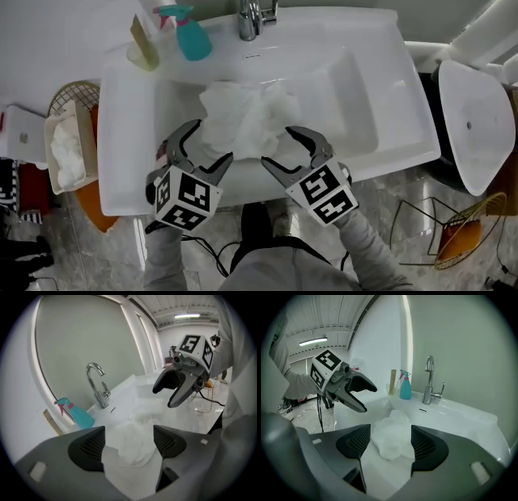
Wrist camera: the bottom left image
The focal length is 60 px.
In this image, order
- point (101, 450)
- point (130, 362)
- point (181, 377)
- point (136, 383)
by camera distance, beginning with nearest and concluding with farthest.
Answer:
1. point (101, 450)
2. point (181, 377)
3. point (136, 383)
4. point (130, 362)

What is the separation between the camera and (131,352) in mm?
867

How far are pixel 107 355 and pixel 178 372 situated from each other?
0.68 meters

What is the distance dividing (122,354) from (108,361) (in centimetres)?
29.0

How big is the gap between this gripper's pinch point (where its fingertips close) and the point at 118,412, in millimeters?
251

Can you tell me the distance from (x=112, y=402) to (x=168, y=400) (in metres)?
0.38

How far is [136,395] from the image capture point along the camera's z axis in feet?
1.69

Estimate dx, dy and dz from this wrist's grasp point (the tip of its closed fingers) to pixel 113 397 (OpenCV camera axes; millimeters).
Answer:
(-127, -54, 333)

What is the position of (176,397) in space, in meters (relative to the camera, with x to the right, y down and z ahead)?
(0.095, 0.001, 0.105)

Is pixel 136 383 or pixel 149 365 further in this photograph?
pixel 149 365

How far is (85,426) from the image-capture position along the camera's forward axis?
0.23 meters

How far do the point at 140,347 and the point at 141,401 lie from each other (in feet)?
4.09

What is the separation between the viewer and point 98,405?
14.48 inches

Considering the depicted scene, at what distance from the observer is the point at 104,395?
36.2cm

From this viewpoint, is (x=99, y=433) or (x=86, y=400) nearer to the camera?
(x=99, y=433)

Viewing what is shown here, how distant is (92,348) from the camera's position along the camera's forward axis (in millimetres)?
420

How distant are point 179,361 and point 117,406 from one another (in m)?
0.35

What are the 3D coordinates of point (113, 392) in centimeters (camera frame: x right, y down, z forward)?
(-13.1, -4.0, 47.7)

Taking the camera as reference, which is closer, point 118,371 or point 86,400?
point 86,400

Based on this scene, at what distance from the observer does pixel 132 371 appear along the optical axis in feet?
2.97

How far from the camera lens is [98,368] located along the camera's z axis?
0.20 meters

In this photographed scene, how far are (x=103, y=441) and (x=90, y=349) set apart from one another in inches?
26.88

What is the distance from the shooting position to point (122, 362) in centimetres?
73.3

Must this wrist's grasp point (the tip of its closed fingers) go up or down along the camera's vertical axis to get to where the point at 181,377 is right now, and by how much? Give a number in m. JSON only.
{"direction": "up", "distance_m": 0.105}

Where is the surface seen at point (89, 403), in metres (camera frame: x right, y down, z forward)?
(-0.340, 0.058, 0.470)

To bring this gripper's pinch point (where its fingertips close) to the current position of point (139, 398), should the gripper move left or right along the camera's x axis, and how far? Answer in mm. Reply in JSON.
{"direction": "right", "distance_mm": 81}

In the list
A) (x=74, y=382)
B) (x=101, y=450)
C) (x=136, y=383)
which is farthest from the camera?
(x=136, y=383)
